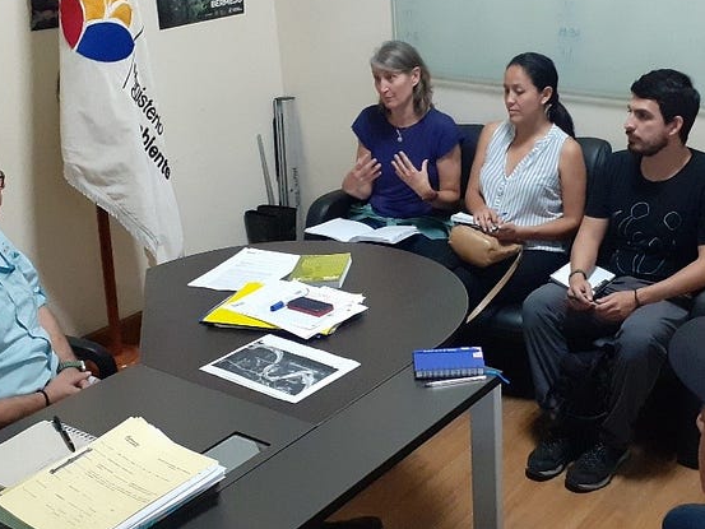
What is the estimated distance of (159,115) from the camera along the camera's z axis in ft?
11.7

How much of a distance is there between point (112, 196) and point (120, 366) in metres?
0.66

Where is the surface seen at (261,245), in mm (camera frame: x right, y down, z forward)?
(-266, -57, 2852)

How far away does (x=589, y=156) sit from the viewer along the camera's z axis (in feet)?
10.5

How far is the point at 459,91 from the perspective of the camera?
3.69m

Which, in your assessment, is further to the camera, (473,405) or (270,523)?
(473,405)

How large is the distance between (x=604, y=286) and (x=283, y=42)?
200cm

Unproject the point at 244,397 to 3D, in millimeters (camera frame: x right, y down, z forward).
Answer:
(-212, 262, 1911)

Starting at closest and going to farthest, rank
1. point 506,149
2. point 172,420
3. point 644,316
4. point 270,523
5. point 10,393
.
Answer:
1. point 270,523
2. point 172,420
3. point 10,393
4. point 644,316
5. point 506,149

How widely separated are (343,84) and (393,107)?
641 millimetres

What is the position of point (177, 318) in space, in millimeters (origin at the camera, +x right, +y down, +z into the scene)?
(-416, 128, 2331)

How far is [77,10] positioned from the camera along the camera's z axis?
3.15 metres

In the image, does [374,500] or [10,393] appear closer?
[10,393]

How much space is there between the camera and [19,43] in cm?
330

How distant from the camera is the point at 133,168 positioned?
3.33 metres

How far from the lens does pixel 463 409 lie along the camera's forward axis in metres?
1.86

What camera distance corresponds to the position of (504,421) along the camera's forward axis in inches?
123

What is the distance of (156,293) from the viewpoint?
8.22 ft

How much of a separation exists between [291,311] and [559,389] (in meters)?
1.00

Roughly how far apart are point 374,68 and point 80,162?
106 cm

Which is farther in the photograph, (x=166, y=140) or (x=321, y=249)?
(x=166, y=140)

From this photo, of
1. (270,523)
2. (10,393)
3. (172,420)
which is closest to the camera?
(270,523)

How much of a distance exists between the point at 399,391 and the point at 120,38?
1.90 metres
